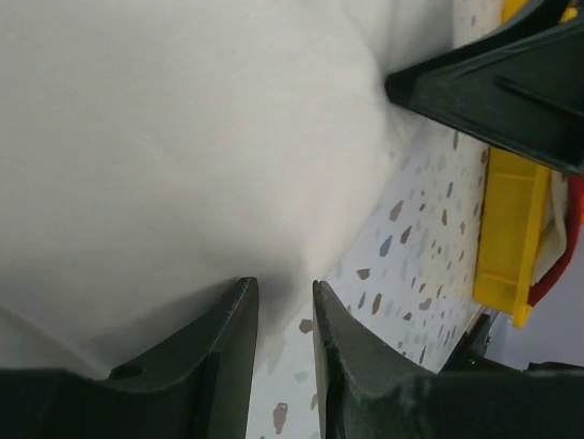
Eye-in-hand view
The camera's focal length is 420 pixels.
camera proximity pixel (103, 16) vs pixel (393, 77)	pixel (103, 16)
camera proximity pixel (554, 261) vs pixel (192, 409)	pixel (192, 409)
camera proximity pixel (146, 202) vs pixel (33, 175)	pixel (33, 175)
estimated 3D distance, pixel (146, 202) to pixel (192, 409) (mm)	68
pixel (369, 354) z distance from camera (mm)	81
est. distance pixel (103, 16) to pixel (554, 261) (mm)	466
